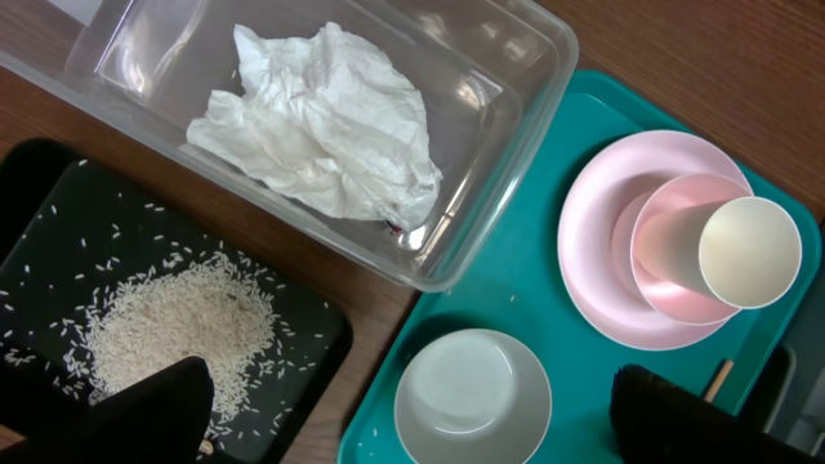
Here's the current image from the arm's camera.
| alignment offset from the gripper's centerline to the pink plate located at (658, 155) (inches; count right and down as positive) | (+8.4, +1.0) |
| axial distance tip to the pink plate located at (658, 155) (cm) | 28.5 |
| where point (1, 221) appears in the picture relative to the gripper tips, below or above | above |
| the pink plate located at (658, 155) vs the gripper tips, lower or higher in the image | higher |
